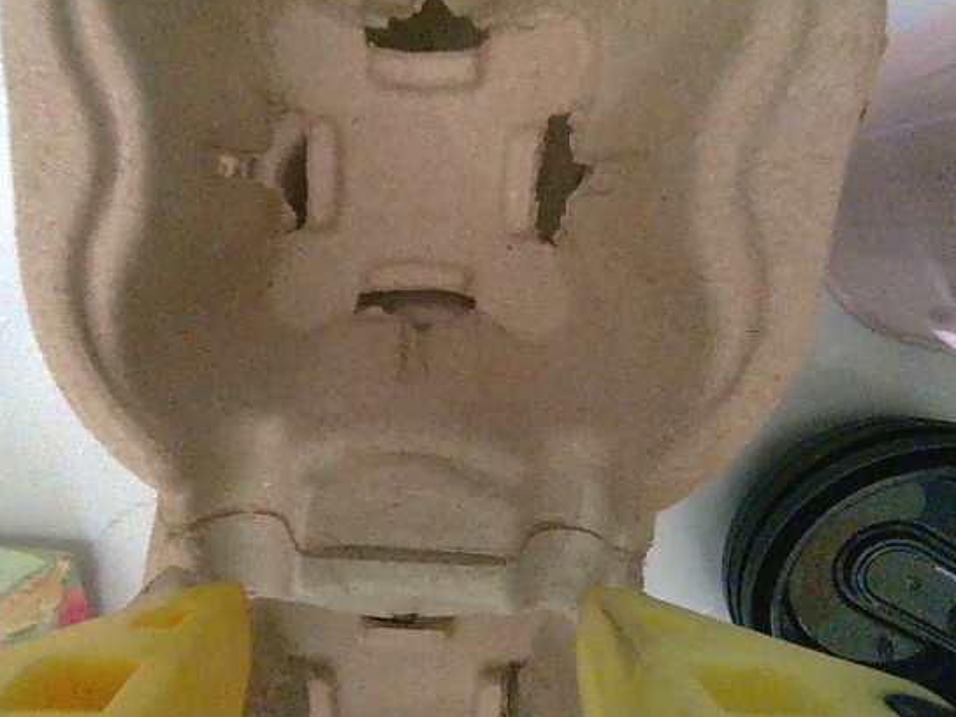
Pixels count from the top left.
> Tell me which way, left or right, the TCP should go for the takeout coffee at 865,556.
right
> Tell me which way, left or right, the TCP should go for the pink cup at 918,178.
right
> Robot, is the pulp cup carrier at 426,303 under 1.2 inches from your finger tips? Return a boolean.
false
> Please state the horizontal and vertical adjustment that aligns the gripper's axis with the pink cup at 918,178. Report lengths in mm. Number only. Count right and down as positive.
[100, -45]
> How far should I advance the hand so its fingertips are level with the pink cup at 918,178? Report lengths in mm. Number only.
71
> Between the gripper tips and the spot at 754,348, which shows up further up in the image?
the spot at 754,348
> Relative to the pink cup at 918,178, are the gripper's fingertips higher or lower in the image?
lower
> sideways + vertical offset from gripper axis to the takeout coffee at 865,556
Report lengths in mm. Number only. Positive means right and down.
[123, 56]
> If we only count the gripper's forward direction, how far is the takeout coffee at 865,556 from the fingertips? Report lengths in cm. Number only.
7.6
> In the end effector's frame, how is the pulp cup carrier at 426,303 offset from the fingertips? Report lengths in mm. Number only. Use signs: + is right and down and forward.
[2, -25, 55]
